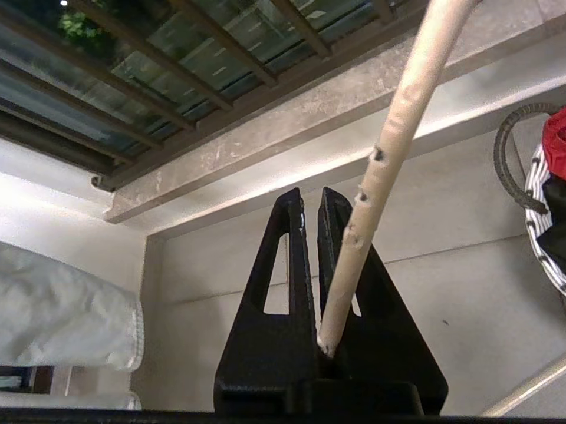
Taking depth into account, the spot at pixel (160, 282) and the spot at pixel (558, 406) are 48.0 inches apart.
The spot at pixel (180, 227) is at a depth of 53.9 inches.
Seen from the camera, the spot at pixel (147, 194) lies at a depth of 44.3 inches.
Of the spot at pixel (558, 406) and the spot at pixel (160, 282), the camera is closer to the spot at pixel (558, 406).
Between the spot at pixel (306, 158) and the spot at pixel (244, 248), the one that lies farther from the camera is the spot at pixel (244, 248).
